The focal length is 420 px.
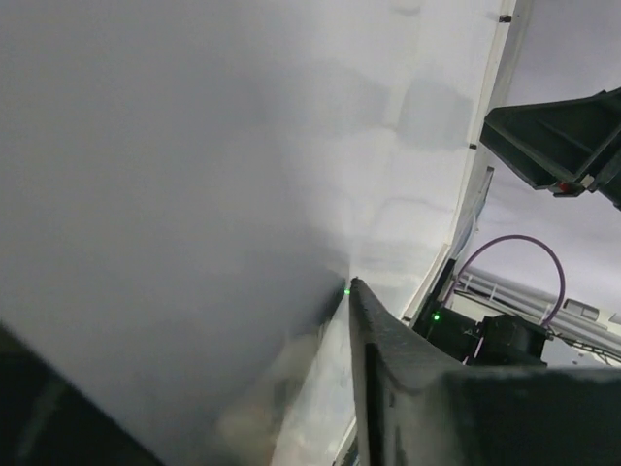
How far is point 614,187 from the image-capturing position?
0.314 meters

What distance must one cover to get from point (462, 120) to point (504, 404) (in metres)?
0.289

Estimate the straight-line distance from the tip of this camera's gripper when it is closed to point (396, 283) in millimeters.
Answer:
134

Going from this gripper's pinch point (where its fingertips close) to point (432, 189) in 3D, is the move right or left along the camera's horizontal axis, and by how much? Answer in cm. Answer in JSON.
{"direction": "right", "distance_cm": 7.9}

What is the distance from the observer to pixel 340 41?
0.365ft

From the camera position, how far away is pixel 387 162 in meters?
0.177

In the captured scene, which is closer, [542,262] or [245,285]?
[245,285]

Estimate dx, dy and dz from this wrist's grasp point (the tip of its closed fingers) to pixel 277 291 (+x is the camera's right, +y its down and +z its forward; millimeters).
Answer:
(-12, -2, -29)

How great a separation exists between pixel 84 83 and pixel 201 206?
3.1cm

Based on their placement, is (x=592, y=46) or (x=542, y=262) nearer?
(x=592, y=46)

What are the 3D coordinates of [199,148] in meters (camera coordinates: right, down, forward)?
(-0.020, -0.015, 0.078)

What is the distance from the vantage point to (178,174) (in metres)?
0.075

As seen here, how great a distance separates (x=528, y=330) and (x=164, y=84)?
0.553 metres

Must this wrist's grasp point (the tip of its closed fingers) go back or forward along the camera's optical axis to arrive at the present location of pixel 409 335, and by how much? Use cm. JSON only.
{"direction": "back", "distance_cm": 5.7}

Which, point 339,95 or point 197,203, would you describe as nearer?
point 197,203

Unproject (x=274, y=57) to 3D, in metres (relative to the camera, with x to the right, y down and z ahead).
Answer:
(-0.008, -0.037, 0.089)

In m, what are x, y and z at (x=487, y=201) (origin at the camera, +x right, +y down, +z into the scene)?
(0.322, -0.057, 0.744)

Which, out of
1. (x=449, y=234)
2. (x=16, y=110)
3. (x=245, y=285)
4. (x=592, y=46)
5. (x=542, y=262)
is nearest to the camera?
(x=16, y=110)

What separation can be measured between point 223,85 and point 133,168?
2.4 cm

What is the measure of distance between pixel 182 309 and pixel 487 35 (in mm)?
284

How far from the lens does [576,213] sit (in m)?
0.655

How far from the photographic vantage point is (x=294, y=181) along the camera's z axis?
0.111 metres

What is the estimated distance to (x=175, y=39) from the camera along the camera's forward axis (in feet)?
0.220

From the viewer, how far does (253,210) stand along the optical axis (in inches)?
3.88

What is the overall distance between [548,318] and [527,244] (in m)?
0.182

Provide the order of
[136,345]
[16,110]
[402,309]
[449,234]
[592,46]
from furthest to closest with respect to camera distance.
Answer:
[592,46], [449,234], [402,309], [136,345], [16,110]

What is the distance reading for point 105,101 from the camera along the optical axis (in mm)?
60
